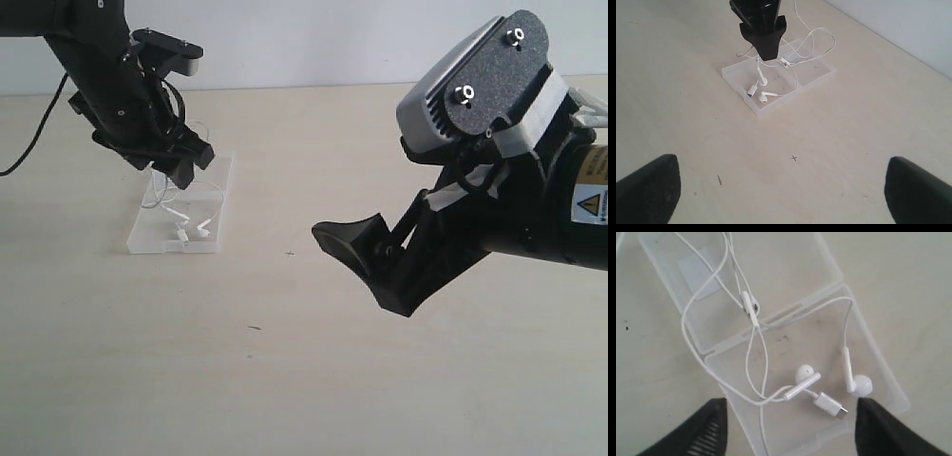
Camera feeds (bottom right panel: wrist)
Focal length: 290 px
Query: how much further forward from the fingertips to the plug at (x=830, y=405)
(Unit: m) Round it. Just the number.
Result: 0.08
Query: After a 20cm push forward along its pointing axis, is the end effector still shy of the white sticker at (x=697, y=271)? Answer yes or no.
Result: No.
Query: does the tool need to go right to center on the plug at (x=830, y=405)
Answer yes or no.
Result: Yes.
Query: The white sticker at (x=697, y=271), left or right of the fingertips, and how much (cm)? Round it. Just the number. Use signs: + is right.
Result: -7
